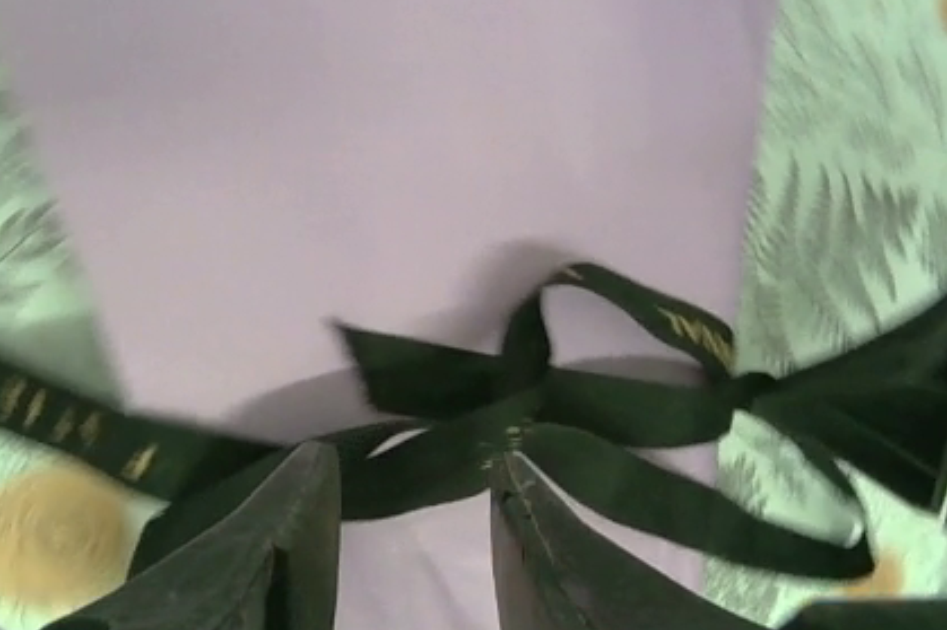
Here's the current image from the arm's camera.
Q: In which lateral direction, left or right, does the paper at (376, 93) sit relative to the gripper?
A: left
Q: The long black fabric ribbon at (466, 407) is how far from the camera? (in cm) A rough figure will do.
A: 28
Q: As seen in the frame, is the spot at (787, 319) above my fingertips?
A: yes
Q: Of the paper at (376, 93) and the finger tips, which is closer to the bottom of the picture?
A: the finger tips
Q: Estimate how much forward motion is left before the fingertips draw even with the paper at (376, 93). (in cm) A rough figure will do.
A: 15
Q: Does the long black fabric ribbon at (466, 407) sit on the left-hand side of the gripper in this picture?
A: no
